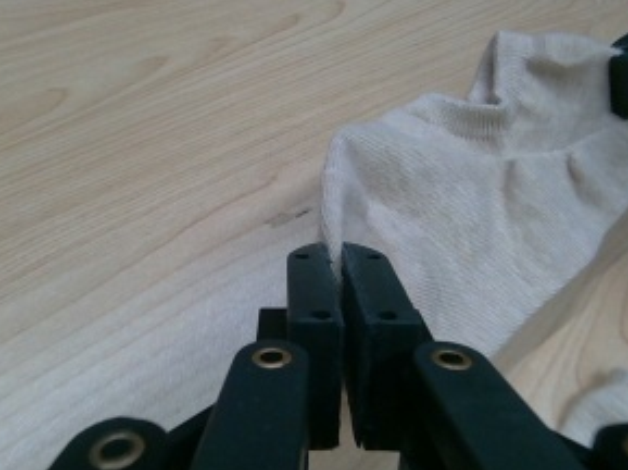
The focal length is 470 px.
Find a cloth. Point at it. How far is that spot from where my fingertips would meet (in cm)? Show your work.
Where the fingertips would meet: pixel (327, 288), depth ≈ 11.4 cm
Cloth: pixel (483, 186), depth ≈ 16.0 cm
Ahead = object depth - fingertip depth = 16.0 - 11.4 = 4.6 cm
Right of the fingertips ≈ 5.7 cm
Down from the fingertips ≈ -3.2 cm
Straight-line distance = sqrt(ahead^2 + right^2 + down^2) = sqrt(4.6^2 + 5.7^2 + (-3.2)^2) = 8.0 cm
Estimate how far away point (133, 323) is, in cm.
14.9
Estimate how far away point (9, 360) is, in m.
0.14
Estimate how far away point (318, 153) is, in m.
0.20
